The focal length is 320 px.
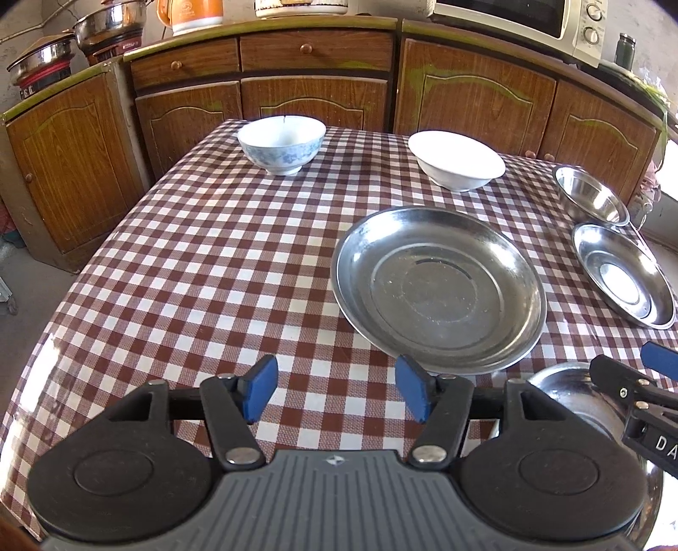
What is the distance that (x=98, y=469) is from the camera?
0.144ft

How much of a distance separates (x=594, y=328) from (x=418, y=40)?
64.3 cm

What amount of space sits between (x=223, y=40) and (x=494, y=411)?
874 millimetres

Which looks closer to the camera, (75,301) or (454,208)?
(75,301)

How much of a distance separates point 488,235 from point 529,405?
295mm

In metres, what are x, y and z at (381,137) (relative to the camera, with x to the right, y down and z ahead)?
(0.086, -0.295, 0.565)

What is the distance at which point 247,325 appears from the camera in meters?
0.276

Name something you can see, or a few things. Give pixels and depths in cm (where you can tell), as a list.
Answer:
- smaller steel plate (623,275)
- checked tablecloth (190,254): 33.1 cm
- large steel plate (438,288): 30.7 cm
- blue-patterned bowl (282,144)
- steel bowl (591,195): 43.4 cm
- white bowl (455,158): 46.2 cm

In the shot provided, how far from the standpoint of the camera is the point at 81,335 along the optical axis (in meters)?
0.242

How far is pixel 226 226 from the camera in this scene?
365 mm

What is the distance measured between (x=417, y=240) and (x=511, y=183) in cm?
27.3

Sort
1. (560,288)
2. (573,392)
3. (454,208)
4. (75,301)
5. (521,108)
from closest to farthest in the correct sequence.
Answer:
(573,392)
(75,301)
(560,288)
(454,208)
(521,108)

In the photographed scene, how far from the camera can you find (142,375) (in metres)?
0.232

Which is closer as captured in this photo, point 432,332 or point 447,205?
point 432,332

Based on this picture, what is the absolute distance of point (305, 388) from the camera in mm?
238

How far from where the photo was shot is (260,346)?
0.859 feet

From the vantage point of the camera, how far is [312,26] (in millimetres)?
526

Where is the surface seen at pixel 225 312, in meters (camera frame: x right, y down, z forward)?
(-0.105, 0.022, 0.283)
